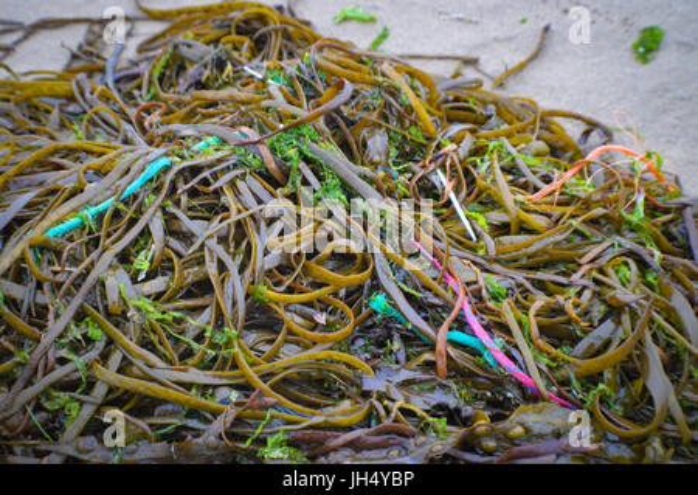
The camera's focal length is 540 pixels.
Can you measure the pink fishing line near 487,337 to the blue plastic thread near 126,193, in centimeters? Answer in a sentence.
The pink fishing line near 487,337 and the blue plastic thread near 126,193 are 42.6 centimeters apart.
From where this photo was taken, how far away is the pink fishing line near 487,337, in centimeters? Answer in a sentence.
In this image, the depth of the pink fishing line near 487,337 is roughly 56.0 centimeters.
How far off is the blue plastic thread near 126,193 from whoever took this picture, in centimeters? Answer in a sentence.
Relative to the camera, the blue plastic thread near 126,193 sits at a depth of 60.0 centimeters.
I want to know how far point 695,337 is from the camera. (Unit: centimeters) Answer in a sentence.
From the look of it, point 695,337 is 56.7 centimeters from the camera.
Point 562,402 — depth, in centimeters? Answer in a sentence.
In camera coordinates, point 562,402 has a depth of 53.7 centimeters.
